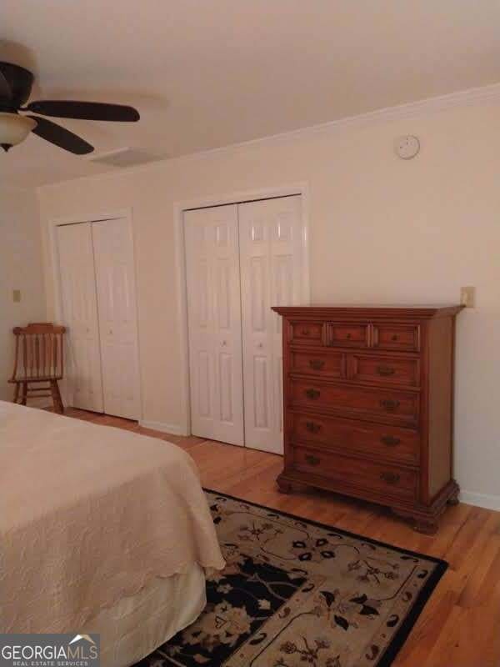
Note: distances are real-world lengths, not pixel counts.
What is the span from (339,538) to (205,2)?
8.12 ft

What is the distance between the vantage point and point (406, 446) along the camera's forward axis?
254 centimetres

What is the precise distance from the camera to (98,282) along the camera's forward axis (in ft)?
15.1

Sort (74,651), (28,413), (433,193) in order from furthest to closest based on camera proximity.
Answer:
(433,193) > (28,413) > (74,651)

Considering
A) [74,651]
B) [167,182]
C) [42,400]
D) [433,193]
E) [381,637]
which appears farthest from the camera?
[42,400]

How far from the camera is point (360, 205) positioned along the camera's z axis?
306 centimetres

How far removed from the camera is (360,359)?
265 cm

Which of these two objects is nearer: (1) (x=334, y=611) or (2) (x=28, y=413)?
(1) (x=334, y=611)

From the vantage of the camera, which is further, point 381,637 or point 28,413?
point 28,413

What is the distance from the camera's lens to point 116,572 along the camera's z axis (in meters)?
1.55

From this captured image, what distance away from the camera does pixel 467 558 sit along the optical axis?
226cm

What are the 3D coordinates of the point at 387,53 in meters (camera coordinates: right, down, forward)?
(0.63, -1.28, 2.16)

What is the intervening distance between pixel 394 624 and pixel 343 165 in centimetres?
256

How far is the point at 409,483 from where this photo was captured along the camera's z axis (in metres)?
2.55

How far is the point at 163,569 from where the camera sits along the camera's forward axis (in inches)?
65.8

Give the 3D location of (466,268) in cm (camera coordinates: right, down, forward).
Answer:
(124, -38, 272)

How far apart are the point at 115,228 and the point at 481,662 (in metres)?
4.03

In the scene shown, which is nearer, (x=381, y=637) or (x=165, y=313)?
(x=381, y=637)

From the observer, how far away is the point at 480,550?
2.32 m

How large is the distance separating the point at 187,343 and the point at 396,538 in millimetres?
2282

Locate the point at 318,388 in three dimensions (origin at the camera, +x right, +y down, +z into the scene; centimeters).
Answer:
(41, 33, 283)

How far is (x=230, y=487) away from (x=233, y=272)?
5.27ft

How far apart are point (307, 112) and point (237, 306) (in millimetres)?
1479
